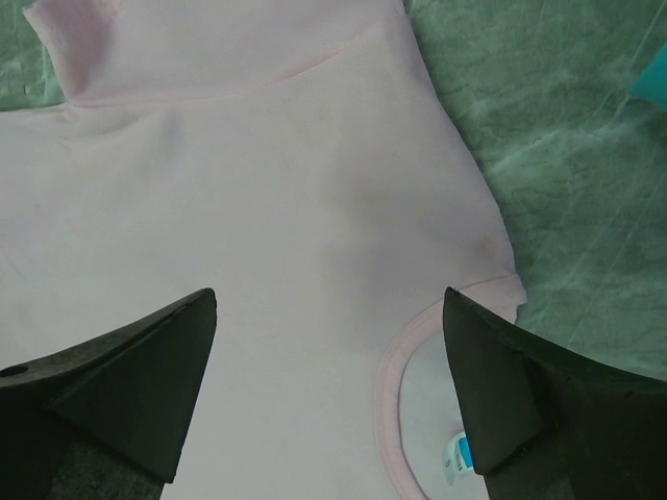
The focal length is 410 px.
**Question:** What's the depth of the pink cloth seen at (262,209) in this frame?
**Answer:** 8.7 inches

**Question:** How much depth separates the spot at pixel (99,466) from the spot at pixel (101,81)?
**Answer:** 5.7 inches

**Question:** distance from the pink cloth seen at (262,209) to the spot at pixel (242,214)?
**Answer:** 0.5 inches

